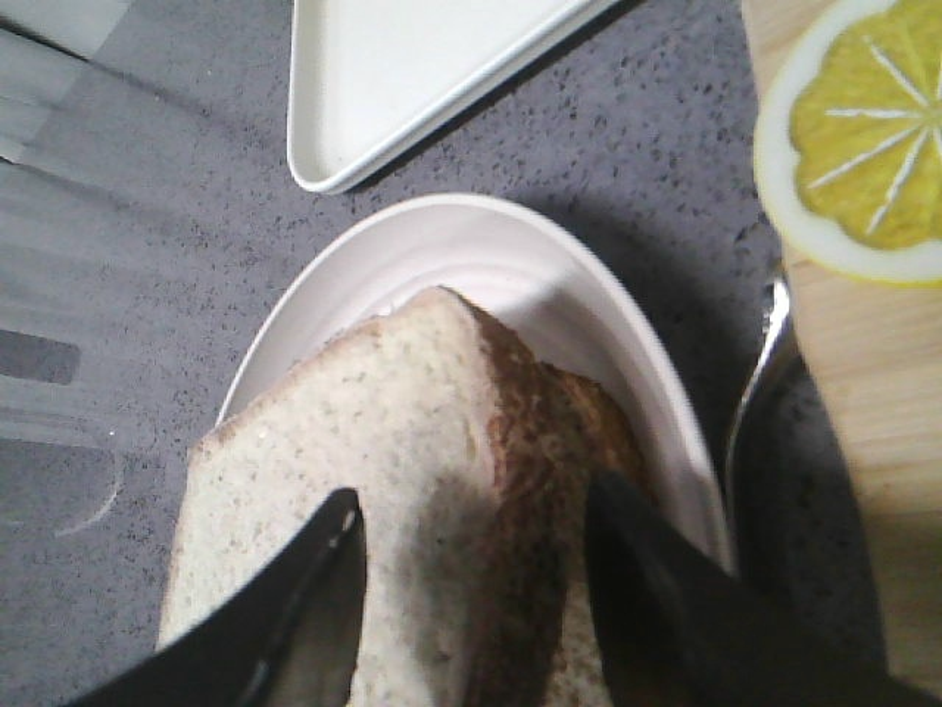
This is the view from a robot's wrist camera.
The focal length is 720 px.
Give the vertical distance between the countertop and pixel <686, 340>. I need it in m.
0.000
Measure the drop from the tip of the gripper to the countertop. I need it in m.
0.054
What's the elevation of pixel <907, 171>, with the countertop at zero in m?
0.018
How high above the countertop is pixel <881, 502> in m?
0.016
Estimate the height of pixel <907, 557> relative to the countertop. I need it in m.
0.016
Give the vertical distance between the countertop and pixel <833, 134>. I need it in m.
0.019
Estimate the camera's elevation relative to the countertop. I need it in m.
0.141
